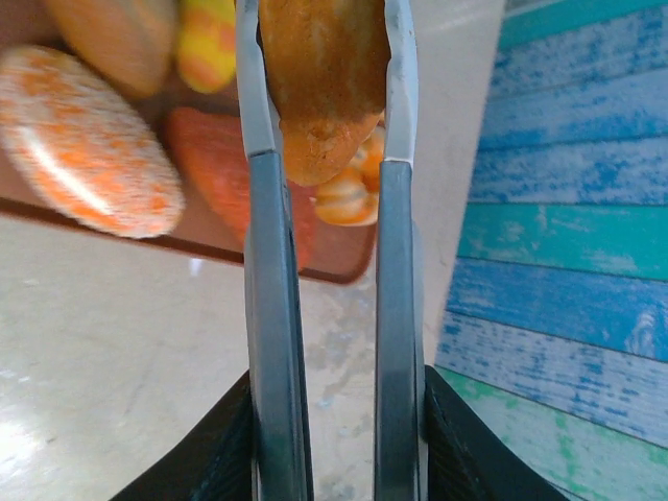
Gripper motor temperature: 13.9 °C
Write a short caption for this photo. Gripper holding a brownish-orange item
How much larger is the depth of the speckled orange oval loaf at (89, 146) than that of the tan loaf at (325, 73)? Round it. Approx. 0.09 meters
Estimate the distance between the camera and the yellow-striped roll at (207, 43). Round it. Approx. 0.24 meters
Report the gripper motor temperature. 13.9 °C
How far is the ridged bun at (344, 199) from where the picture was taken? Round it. Approx. 0.33 meters
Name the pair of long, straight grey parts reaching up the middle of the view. Gripper fingers
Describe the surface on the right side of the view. It is a surface of weathered-looking blue, green and white planks.
